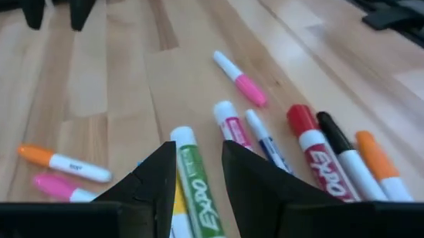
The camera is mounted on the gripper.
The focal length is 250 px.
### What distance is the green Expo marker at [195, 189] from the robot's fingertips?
I'd put it at 5.8 cm.

